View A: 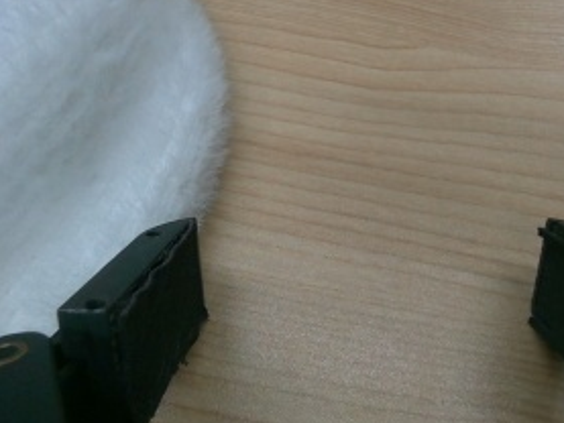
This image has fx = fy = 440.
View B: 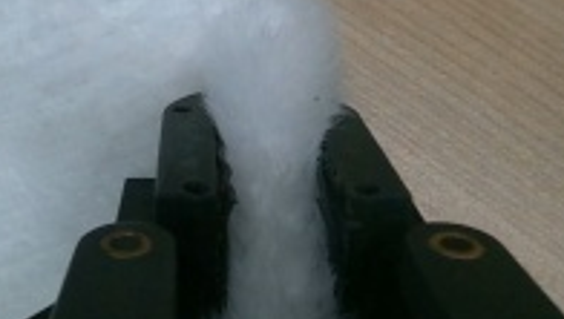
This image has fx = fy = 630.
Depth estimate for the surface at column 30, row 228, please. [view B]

Roughly 3.6 in

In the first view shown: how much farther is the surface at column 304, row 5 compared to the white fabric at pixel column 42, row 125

Roughly 1.1 in

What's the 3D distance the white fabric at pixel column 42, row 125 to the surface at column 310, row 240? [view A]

Roughly 3.3 in

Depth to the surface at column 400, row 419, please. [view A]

Roughly 3.6 in

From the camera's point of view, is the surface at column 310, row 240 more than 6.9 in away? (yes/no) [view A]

No

